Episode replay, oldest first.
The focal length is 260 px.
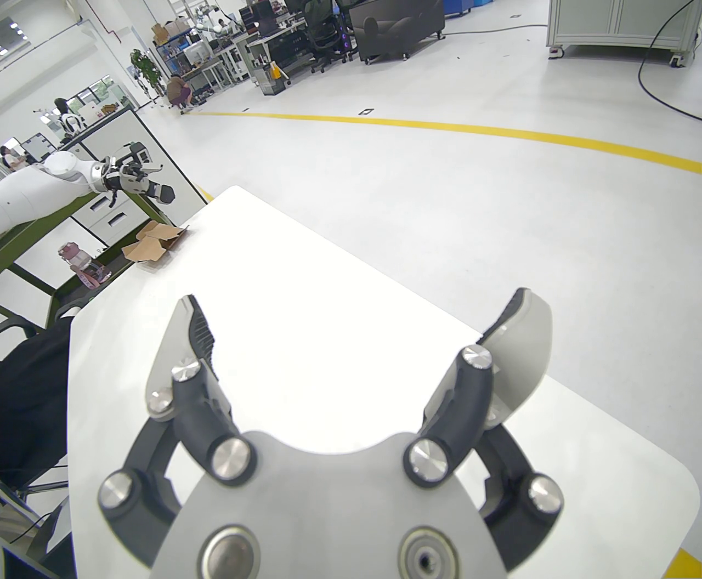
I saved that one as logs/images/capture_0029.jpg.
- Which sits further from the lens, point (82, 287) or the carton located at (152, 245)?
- Point (82, 287)
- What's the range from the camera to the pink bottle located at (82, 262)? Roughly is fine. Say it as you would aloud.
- Ninety-seven centimetres
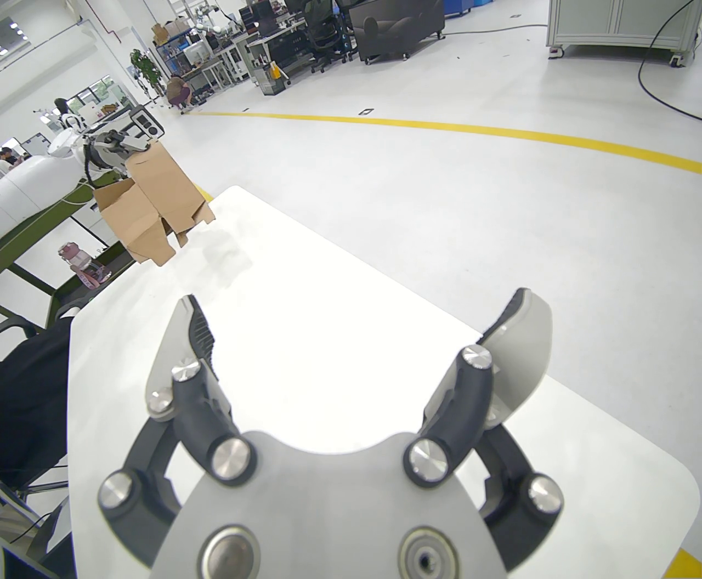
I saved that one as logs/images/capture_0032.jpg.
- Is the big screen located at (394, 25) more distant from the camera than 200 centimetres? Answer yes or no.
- Yes
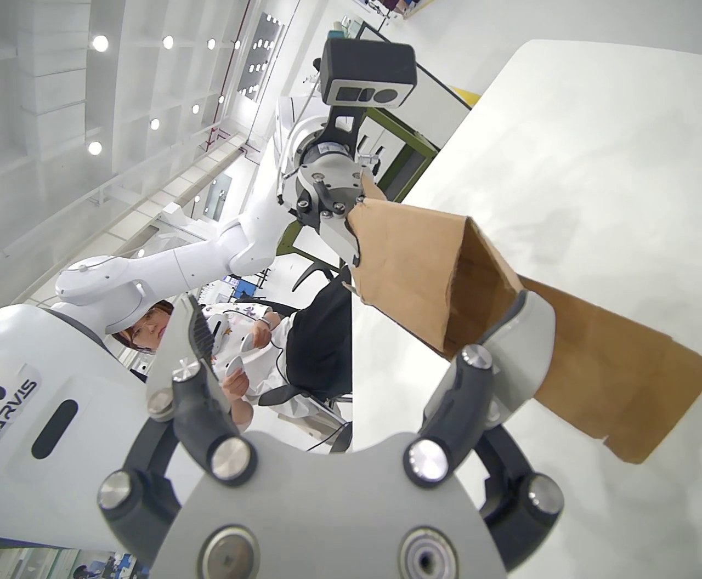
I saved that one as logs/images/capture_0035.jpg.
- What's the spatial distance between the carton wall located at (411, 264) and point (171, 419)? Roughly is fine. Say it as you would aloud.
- Thirteen centimetres
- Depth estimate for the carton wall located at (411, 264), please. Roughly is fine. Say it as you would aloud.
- Fifteen centimetres
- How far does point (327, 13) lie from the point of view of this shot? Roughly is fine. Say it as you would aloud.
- Four hundred twenty-eight centimetres
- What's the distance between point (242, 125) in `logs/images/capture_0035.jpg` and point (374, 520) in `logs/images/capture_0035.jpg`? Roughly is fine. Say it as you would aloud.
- Seven hundred eight centimetres
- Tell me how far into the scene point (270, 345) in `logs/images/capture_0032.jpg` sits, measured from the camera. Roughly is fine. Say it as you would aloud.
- Forty centimetres
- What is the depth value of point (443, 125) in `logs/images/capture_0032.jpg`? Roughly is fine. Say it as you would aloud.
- One hundred seventy-nine centimetres
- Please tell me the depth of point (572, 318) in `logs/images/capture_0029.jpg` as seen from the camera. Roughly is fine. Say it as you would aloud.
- Eighty-two centimetres
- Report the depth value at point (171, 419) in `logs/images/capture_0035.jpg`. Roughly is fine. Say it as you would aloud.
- Seven centimetres
